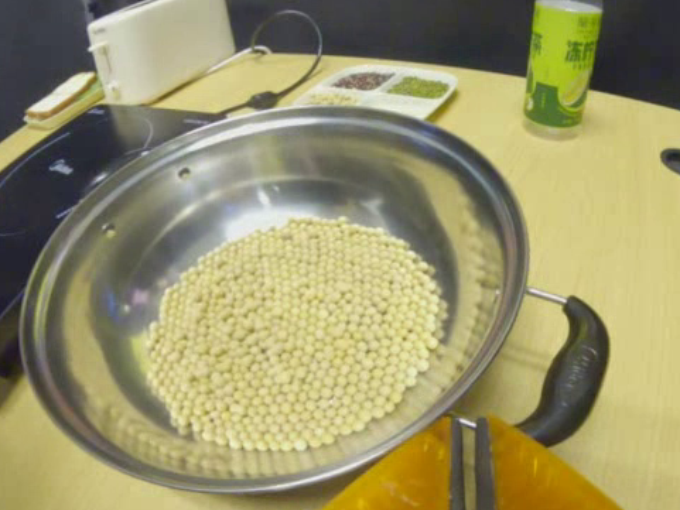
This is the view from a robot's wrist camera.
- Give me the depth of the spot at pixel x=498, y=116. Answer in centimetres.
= 45
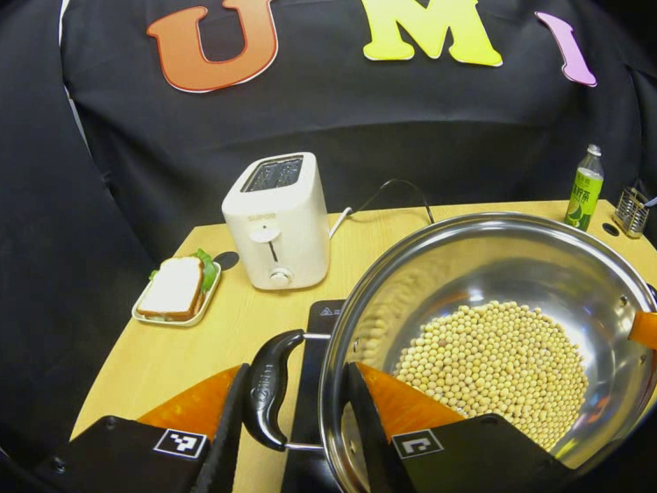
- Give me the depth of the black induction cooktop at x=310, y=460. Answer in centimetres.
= 16
